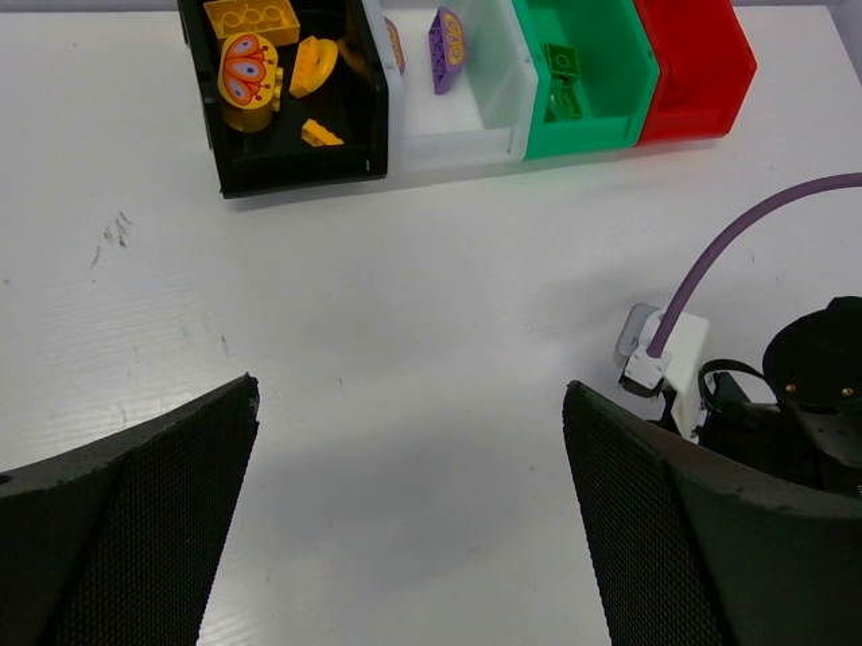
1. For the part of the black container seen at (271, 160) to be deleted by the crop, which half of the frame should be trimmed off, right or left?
Left
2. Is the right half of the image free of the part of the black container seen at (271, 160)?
Yes
